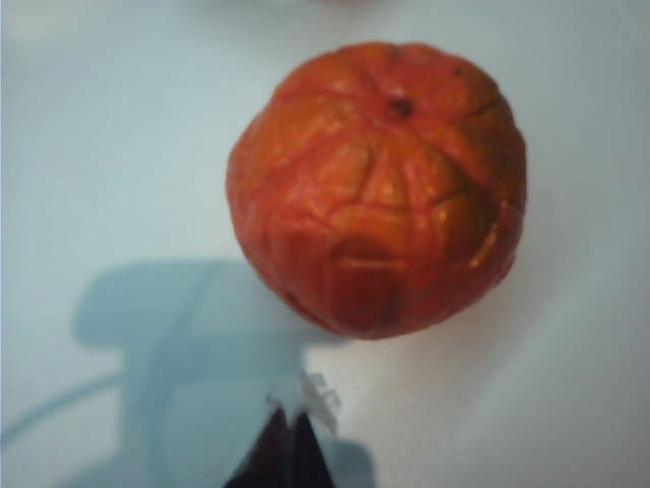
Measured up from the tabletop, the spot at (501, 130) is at 0.068 m.
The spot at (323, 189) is 0.068 m above the tabletop.
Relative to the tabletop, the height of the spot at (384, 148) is 0.071 m.
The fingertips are 0.047 m off the tabletop.
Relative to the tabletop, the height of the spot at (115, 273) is 0.000 m.
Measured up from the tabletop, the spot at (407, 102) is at 0.071 m.
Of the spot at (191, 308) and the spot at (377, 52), the spot at (191, 308) is lower.
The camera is 0.148 m above the tabletop.
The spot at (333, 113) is 0.069 m above the tabletop.
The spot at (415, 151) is 0.072 m above the tabletop.
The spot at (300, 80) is 0.064 m above the tabletop.
